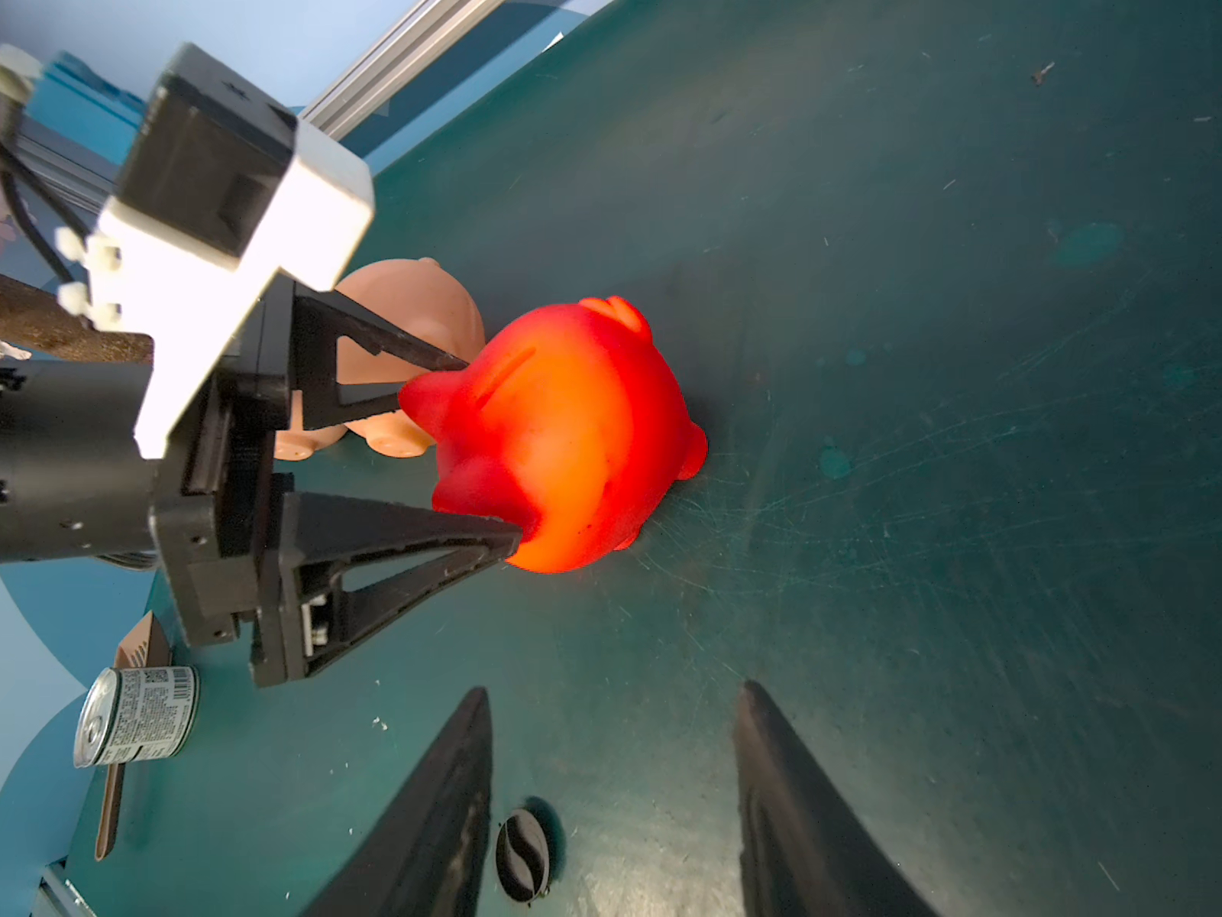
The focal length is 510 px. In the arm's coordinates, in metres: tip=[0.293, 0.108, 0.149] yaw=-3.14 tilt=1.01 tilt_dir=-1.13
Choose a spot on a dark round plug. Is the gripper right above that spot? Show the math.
Dark round plug: pixel (524, 852)
Spot straight below the gripper: (805, 699)
Offset right in the image ≈ -0.141 m
Offset up in the image ≈ -0.067 m
Image right, in the arm's axes = (cos(yaw), sin(yaw)) = (cos(-3.14), sin(-3.14)) = (-1.000, -0.002)
Image up, in the arm's axes = (-sin(yaw), cos(yaw)) = (0.002, -1.000)
Move = offset right · image right + offset up · image up = -0.141 · (-1.000, -0.002) + (-0.067) · (0.002, -1.000) = (0.141, 0.067) m
Target = tip + move = (0.293, 0.108) + (0.141, 0.067) = (0.434, 0.175) m
Length of the move = √(0.141² + 0.067²) = 0.156 m
Lined up (within 0.02 m)? 0.156 ≥ 0.02, so no
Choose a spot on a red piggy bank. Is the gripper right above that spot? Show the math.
Red piggy bank: pixel (583, 429)
Spot straight below the gripper: (805, 699)
Offset right in the image ≈ -0.048 m
Offset up in the image ≈ 0.088 m
Image right, in the arm's axes = (cos(yaw), sin(yaw)) = (cos(-3.14), sin(-3.14)) = (-1.000, -0.002)
Image up, in the arm's axes = (-sin(yaw), cos(yaw)) = (0.002, -1.000)
Move = offset right · image right + offset up · image up = -0.048 · (-1.000, -0.002) + 0.088 · (0.002, -1.000) = (0.048, -0.088) m
Target = tip + move = (0.293, 0.108) + (0.048, -0.088) = (0.341, 0.020) m
Length of the move = √(0.048² + (-0.088)²) = 0.100 m
Lined up (within 0.02 m)? 0.100 ≥ 0.02, so no
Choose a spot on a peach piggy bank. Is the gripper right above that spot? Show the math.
Peach piggy bank: pixel (415, 311)
Spot straight below the gripper: (805, 699)
Offset right in the image ≈ -0.180 m
Offset up in the image ≈ 0.194 m
Image right, in the arm's axes = (cos(yaw), sin(yaw)) = (cos(-3.14), sin(-3.14)) = (-1.000, -0.002)
Image up, in the arm's axes = (-sin(yaw), cos(yaw)) = (0.002, -1.000)
Move = offset right · image right + offset up · image up = -0.180 · (-1.000, -0.002) + 0.194 · (0.002, -1.000) = (0.180, -0.194) m
Target = tip + move = (0.293, 0.108) + (0.180, -0.194) = (0.473, -0.086) m
Length of the move = √(0.180² + (-0.194)²) = 0.265 m
Lined up (within 0.02 m)? 0.265 ≥ 0.02, so no
